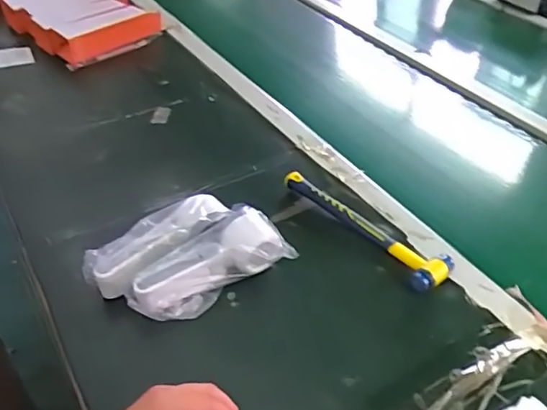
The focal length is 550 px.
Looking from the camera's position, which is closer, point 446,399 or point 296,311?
point 446,399

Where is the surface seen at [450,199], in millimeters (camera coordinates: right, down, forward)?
(415, -13, 1284)

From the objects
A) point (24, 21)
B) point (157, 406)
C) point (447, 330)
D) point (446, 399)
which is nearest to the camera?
point (157, 406)

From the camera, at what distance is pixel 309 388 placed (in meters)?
0.531

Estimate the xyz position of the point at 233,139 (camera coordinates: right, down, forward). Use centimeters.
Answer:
(-6.2, -10.2, 85.4)

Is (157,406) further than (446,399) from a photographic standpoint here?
No

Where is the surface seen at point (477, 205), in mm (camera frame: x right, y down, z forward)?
(466, 1, 1250)

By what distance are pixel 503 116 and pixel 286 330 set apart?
56.2 cm

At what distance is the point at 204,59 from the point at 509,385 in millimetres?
773

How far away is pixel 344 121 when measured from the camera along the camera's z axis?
1291 millimetres

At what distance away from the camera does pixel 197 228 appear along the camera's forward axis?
24.03 inches

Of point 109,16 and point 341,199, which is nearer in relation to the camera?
point 341,199

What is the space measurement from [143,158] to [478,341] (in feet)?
1.803

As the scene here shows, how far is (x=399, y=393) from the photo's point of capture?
0.521 meters

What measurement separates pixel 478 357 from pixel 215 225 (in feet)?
1.006

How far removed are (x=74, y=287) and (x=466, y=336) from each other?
0.439 meters

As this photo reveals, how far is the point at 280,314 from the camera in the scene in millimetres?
605

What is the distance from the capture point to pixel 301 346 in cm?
57.2

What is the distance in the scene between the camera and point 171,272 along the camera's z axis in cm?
57.3

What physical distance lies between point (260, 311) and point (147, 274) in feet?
0.432

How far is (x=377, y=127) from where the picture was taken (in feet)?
4.206

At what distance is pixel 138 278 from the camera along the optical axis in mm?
569

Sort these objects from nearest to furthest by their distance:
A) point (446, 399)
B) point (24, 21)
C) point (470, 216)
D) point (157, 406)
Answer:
point (157, 406), point (446, 399), point (24, 21), point (470, 216)
